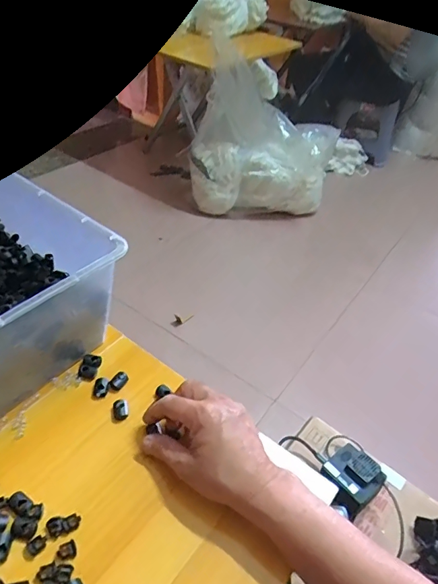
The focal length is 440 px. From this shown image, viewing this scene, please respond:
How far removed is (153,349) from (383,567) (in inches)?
38.39

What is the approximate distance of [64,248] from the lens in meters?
0.528

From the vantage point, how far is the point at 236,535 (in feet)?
1.382

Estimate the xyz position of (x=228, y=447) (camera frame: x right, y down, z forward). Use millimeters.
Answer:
(9, 136, 384)

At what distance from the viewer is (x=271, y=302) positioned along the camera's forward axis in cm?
150.2

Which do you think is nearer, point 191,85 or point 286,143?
point 286,143

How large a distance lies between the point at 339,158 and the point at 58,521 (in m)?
1.941

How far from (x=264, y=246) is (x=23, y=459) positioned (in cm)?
114.5

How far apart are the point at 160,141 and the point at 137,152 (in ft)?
0.366

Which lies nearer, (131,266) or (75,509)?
(75,509)

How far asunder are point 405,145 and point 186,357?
1.635 meters

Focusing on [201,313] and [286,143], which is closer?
[201,313]

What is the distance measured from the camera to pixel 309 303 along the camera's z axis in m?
1.532

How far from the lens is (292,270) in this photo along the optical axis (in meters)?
1.487

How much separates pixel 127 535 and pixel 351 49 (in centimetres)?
191.4

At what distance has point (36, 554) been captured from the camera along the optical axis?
14.43 inches

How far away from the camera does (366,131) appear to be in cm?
216.1

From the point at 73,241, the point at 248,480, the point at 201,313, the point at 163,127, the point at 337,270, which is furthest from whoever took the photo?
the point at 163,127

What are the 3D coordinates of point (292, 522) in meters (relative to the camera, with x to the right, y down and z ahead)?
(0.060, 0.187, 0.356)

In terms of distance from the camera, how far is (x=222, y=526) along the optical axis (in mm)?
425

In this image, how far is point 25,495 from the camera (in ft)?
1.296

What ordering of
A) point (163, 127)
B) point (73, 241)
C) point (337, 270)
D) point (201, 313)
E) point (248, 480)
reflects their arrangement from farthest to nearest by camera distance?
point (163, 127)
point (337, 270)
point (201, 313)
point (73, 241)
point (248, 480)

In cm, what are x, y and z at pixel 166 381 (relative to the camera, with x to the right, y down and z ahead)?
(-6.0, 10.1, 49.9)
